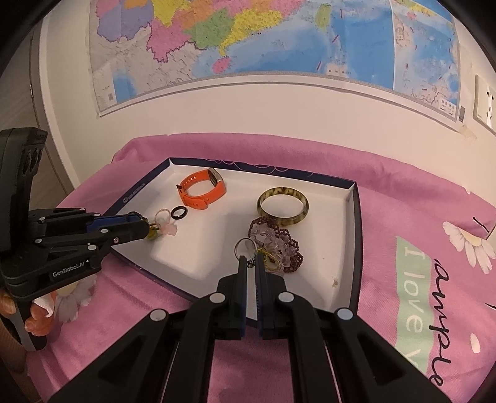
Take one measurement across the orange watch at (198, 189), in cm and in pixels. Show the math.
True size ≈ 6.2 cm
Edges: (183, 202), (220, 174)
Size in the image = √((220 - 183)² + (202 - 174)²) = 46 px
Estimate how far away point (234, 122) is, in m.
0.324
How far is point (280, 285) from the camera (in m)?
0.090
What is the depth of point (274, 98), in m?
0.268
